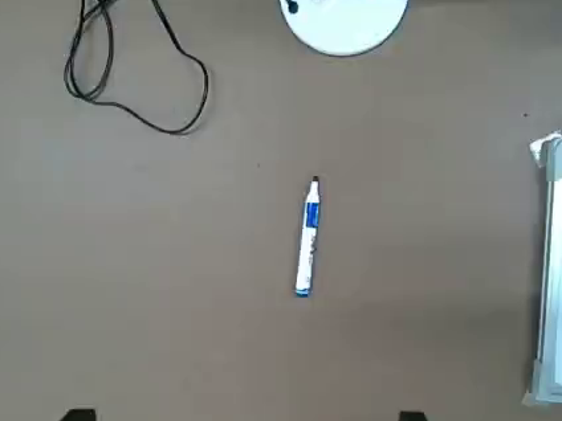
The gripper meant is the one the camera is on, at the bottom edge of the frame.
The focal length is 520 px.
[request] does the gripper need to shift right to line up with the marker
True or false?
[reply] True
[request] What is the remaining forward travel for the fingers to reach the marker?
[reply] Around 17.0 in forward.
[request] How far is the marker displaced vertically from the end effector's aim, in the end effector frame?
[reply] It's 2.1 in up.
